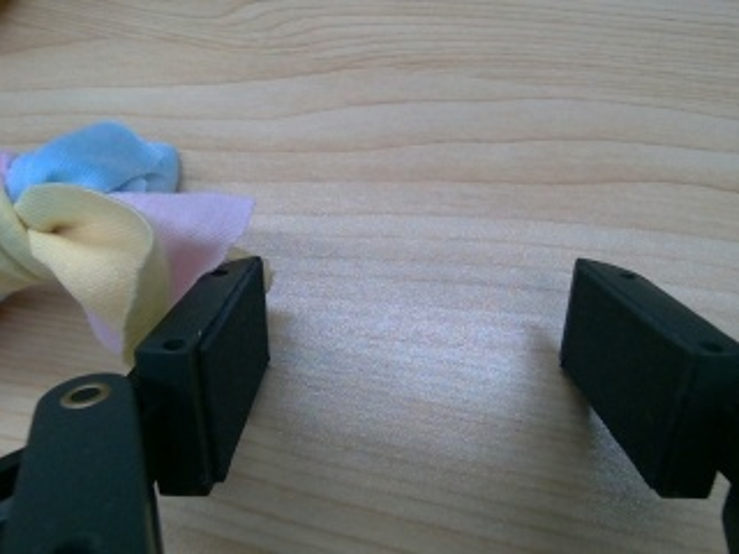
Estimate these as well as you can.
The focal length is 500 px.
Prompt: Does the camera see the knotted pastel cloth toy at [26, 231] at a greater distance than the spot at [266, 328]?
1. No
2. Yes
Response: 1

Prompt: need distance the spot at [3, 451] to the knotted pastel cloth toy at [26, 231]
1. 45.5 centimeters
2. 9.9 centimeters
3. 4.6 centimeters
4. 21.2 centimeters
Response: 3

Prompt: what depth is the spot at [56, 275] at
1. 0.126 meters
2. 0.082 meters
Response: 2

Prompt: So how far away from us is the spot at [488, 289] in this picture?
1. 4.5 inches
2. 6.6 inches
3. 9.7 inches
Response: 1

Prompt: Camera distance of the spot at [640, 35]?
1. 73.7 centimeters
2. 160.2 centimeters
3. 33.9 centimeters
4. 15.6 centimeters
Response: 4

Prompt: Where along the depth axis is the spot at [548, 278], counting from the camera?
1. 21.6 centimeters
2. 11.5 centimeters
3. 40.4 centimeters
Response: 2

